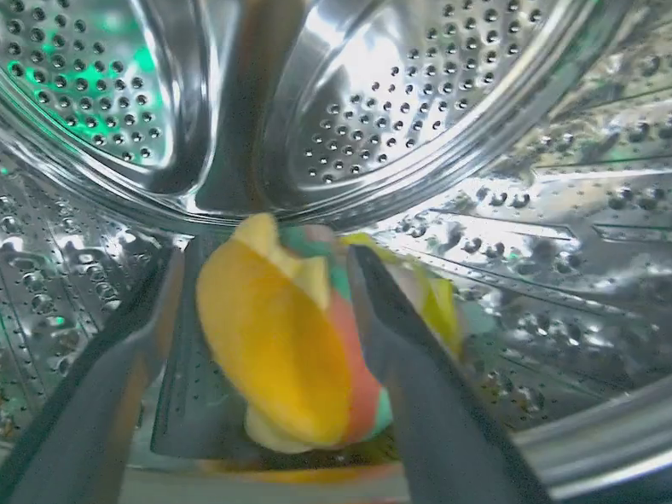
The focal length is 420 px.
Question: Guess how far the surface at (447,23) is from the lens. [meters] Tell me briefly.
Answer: 0.334 meters.

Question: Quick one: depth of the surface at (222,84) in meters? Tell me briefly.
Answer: Looks like 0.328 meters.

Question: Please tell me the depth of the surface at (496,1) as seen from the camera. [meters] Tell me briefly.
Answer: The depth is 0.327 meters.

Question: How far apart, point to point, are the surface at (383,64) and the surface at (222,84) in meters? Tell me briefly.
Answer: approx 0.135 meters

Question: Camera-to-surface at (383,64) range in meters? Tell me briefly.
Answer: Its depth is about 0.349 meters.

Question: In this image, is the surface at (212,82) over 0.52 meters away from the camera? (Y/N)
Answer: N

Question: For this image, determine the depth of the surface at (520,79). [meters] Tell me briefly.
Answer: Its depth is about 0.345 meters.

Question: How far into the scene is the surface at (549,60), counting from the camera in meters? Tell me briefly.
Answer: It's about 0.332 meters away.

